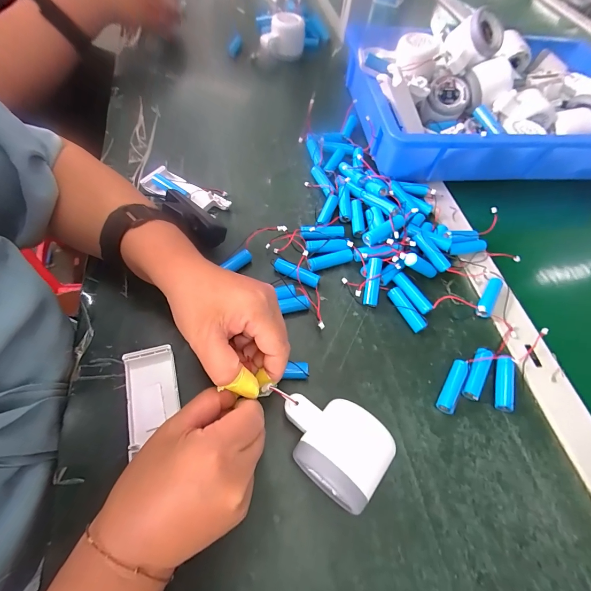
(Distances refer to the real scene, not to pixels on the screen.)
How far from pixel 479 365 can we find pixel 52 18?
70.0cm

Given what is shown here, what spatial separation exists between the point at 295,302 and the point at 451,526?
0.717 feet

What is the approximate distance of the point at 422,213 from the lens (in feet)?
1.245

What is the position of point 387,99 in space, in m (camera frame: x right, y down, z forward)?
(0.116, -0.246, 0.389)

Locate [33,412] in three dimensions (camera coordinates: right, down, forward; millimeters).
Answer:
(-191, 85, 226)

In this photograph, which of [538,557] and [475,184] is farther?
[475,184]

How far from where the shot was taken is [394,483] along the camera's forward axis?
25.0 centimetres

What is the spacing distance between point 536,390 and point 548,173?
12.42 inches

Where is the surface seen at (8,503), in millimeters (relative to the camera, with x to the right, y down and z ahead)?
(-187, 135, 202)

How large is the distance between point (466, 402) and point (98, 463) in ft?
1.025

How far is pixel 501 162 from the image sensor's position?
1.307 ft

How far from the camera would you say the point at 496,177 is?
42.9 centimetres

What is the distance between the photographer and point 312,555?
223 mm

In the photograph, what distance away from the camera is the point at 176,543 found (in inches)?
6.84

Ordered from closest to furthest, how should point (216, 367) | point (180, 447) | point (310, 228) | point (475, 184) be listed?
point (180, 447), point (216, 367), point (310, 228), point (475, 184)

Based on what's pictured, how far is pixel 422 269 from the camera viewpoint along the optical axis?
1.098ft

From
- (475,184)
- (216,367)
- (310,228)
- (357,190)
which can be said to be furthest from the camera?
(475,184)

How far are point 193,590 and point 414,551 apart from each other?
6.21 inches

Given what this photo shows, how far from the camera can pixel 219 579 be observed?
212mm

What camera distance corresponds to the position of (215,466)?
174 mm

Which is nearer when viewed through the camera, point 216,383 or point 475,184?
point 216,383

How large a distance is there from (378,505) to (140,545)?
168mm

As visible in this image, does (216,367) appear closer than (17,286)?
Yes
